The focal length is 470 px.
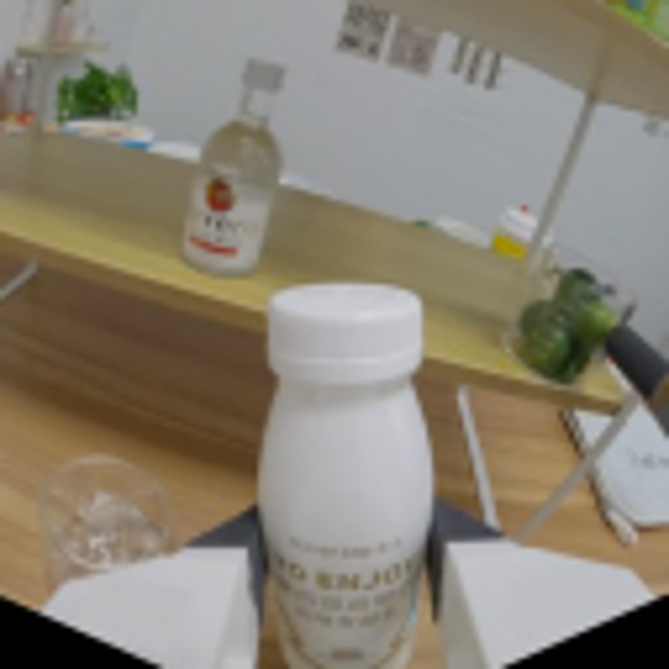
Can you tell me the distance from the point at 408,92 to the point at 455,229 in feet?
4.583

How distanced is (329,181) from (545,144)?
1013 millimetres

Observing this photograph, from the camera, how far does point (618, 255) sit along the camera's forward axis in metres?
2.067

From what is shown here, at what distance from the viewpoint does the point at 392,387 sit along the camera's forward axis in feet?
0.329

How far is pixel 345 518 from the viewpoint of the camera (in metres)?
0.099

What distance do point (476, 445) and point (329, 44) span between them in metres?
1.800

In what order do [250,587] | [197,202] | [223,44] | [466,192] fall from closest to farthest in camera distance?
[250,587] < [197,202] < [223,44] < [466,192]

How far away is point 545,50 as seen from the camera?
212 millimetres

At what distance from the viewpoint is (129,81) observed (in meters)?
1.178

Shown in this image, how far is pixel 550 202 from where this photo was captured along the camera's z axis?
0.353 m

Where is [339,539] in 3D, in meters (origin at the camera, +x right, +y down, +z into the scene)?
(0.001, 0.048, 0.100)

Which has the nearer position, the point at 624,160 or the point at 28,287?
the point at 28,287

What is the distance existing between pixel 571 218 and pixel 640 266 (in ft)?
1.840

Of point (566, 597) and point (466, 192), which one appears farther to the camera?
point (466, 192)

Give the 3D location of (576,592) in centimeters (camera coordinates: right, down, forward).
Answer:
(4.5, 5.0, 6.7)

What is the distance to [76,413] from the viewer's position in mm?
303

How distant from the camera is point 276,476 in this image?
0.343ft

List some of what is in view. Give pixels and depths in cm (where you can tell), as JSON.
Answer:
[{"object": "green round fruit", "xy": [566, 329], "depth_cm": 19.9}, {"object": "low wooden shelf", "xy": [350, 244], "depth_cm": 29.2}, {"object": "clear glass cup", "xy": [102, 508]}, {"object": "wooden table", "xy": [113, 381], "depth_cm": 34.2}, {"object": "white bottle", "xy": [345, 481], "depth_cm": 9.8}, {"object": "red-and-white label", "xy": [223, 218], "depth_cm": 19.0}]
